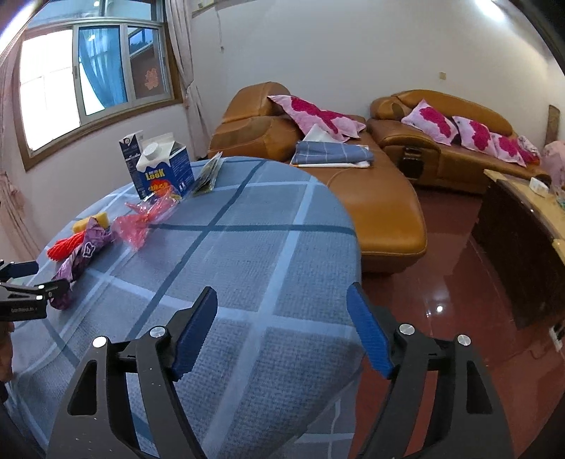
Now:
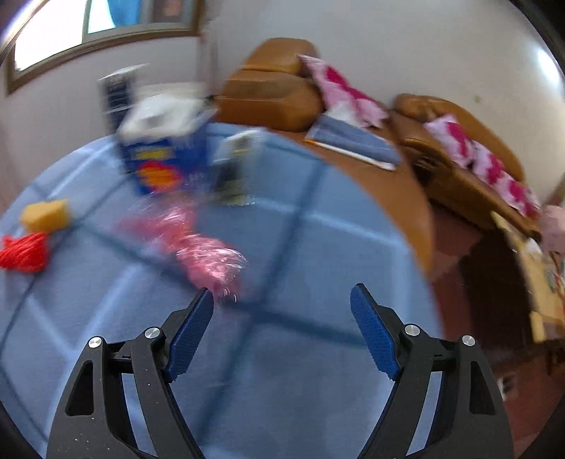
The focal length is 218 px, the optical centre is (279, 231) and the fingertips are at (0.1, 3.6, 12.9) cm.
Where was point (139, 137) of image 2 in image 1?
[146, 166]
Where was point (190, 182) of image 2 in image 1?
[179, 187]
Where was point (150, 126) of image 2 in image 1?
[152, 159]
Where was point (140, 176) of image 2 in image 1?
[150, 190]
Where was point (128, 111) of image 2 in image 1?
[139, 156]
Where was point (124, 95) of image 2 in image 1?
[135, 148]
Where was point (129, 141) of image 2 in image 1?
[142, 170]
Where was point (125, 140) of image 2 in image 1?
[140, 170]
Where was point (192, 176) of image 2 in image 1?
[181, 187]
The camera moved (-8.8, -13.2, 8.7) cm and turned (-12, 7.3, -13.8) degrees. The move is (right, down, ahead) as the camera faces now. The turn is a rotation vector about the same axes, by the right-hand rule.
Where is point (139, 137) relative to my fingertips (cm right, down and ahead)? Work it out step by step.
Match in image 1: (146, 166)
Lens distortion: too large to triangulate
Estimated depth ≈ 15.0 cm
Right of the camera ≈ -12.3 cm
Down from the camera ≈ -8.3 cm
From the fingertips = (right, down, depth) - fingertips = (-12.3, -8.3, 15.0) - (0.1, 3.6, 12.9) = (-12.4, -11.9, 2.1) cm
Between the fingers? no
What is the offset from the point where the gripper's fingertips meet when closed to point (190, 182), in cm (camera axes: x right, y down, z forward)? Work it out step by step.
Match in image 1: (179, 187)
Lens distortion: too large to triangulate
Estimated depth ≈ 19.1 cm
Right of the camera ≈ -8.4 cm
Down from the camera ≈ -4.7 cm
From the fingertips = (right, down, depth) - fingertips = (-8.4, -4.7, 19.1) - (0.1, 3.6, 12.9) = (-8.5, -8.3, 6.2) cm
Between the fingers? no
